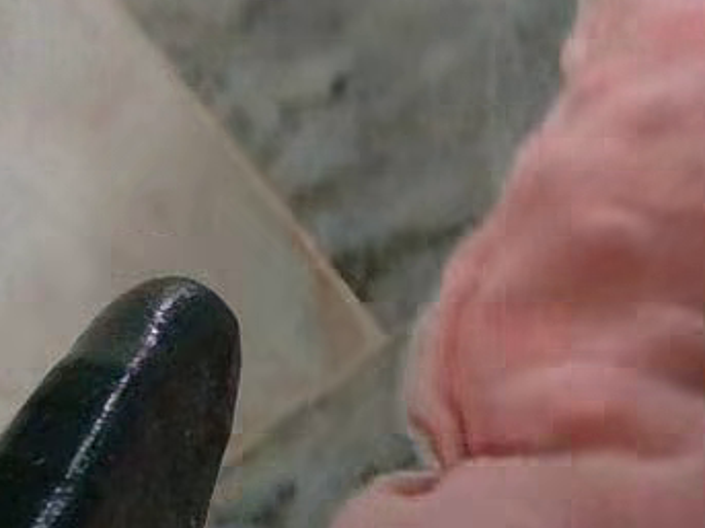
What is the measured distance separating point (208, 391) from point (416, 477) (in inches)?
0.97

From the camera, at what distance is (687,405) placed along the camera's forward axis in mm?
90

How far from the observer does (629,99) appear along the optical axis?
125 mm

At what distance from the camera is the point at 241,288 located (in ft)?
1.693

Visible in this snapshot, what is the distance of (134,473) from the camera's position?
71 mm

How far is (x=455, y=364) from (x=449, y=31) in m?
0.525

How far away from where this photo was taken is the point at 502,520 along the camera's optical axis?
7.9 cm

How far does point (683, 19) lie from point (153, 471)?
0.377ft

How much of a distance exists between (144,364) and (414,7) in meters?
0.564

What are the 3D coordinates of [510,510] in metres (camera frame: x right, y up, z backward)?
(0.016, -0.024, -0.080)

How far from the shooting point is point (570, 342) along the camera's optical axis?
10.2cm

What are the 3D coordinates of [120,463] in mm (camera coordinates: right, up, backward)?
(-18, -16, -68)

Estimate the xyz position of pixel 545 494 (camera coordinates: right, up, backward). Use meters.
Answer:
(0.020, -0.023, -0.082)

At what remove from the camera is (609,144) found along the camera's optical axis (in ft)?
0.391

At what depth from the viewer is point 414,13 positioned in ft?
1.974

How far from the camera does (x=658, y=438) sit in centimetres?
8.7
